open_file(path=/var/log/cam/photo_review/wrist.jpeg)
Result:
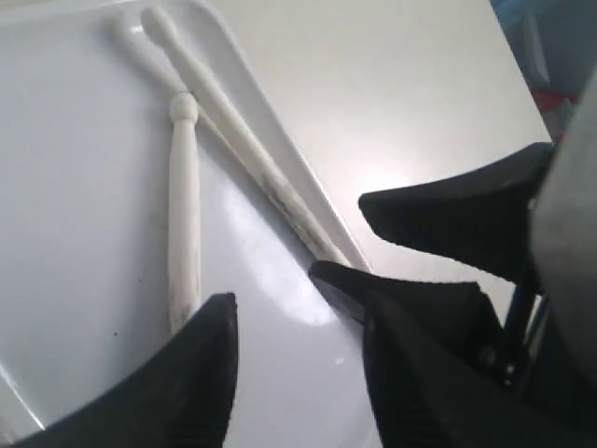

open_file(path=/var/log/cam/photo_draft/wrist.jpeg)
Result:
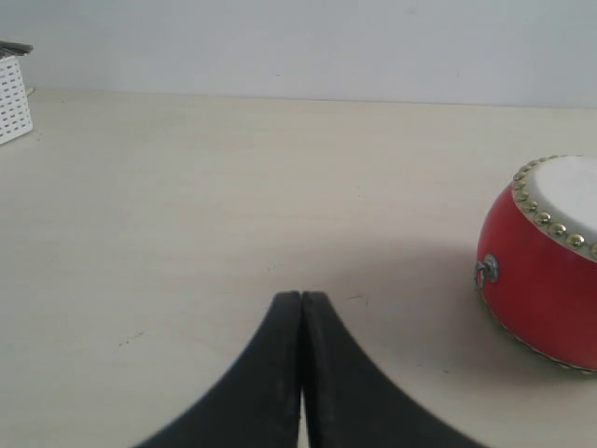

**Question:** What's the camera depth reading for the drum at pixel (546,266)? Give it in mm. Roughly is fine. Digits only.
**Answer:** 276

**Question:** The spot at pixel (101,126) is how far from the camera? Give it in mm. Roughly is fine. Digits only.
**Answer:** 571

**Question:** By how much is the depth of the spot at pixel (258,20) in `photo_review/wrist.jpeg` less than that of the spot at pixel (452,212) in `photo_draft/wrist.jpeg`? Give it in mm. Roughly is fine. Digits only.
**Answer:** 156

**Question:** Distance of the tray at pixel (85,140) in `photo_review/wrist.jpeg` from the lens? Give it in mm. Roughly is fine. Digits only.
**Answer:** 198

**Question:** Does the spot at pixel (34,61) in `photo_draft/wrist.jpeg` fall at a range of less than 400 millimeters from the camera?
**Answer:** Nope.

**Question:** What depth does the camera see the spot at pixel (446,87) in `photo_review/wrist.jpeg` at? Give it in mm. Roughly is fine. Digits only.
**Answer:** 464

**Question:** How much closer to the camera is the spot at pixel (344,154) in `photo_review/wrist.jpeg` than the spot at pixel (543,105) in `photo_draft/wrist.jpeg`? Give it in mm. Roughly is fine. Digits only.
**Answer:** 356

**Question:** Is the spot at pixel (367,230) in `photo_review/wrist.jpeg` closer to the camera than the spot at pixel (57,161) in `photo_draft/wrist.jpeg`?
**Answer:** Yep.

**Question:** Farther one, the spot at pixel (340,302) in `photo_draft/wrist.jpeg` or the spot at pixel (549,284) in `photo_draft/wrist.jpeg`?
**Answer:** spot at pixel (340,302) in `photo_draft/wrist.jpeg`

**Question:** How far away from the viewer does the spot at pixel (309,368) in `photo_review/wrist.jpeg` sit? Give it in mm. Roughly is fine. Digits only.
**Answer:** 245

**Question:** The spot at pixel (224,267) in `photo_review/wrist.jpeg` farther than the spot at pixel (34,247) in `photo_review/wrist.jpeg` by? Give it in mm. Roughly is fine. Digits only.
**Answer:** 53

